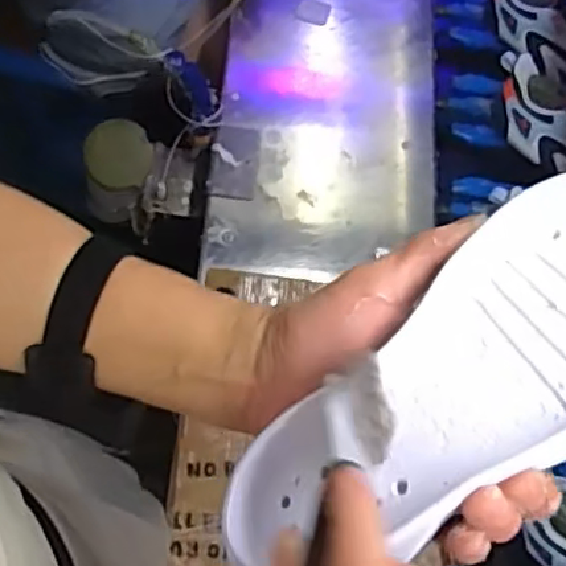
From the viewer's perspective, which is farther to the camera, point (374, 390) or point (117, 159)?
point (117, 159)

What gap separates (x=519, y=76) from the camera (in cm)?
82.9

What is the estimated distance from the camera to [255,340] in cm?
37.7

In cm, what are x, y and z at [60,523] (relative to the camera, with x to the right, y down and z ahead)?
(-12.2, 13.0, 44.7)

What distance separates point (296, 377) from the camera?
37.0 centimetres

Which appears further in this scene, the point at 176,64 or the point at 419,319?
the point at 176,64

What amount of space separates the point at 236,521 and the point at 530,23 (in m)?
0.72

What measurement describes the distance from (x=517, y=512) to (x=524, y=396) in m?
0.04

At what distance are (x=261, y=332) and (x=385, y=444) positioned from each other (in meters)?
0.08

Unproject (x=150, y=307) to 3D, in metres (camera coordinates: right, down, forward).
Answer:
(-0.064, 0.012, 0.389)

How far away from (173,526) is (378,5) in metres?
0.61

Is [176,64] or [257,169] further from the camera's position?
[257,169]

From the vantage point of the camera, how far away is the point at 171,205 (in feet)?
2.74

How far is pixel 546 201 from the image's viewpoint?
1.110 ft

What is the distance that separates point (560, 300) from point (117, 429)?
0.64 m

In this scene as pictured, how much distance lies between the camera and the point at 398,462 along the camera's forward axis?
1.111ft

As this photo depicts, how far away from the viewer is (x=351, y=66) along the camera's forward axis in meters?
0.86

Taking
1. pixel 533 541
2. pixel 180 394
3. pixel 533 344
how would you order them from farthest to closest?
1. pixel 533 541
2. pixel 180 394
3. pixel 533 344

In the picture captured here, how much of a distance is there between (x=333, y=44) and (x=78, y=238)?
1.796 ft

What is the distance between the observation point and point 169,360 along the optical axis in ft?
1.27

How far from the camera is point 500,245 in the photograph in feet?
1.14

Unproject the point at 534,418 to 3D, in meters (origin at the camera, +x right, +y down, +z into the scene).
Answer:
(0.097, 0.052, 0.327)

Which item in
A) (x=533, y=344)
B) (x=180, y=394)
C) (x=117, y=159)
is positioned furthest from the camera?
(x=117, y=159)
